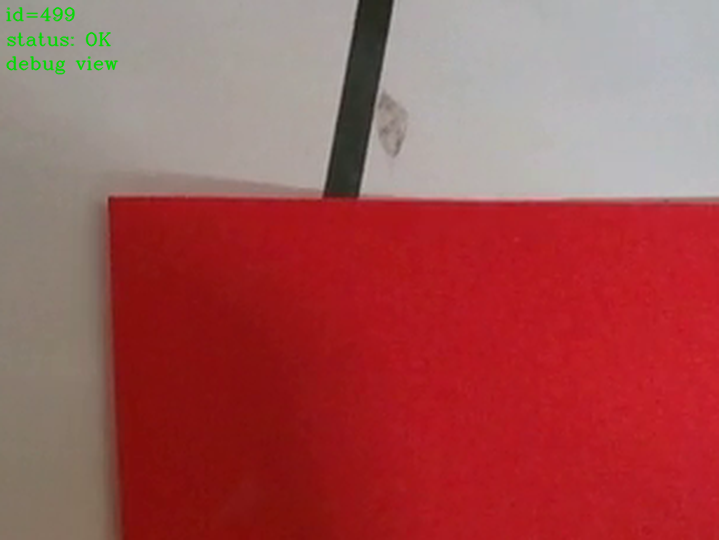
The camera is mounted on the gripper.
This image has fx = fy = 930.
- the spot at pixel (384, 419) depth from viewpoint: 94 mm
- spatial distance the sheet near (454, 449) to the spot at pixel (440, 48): 42 mm
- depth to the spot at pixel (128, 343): 81 mm
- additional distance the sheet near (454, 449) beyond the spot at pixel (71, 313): 21 mm
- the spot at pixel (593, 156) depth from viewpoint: 109 mm
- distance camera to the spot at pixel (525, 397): 104 mm
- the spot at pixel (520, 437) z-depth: 104 mm
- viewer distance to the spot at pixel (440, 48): 97 mm
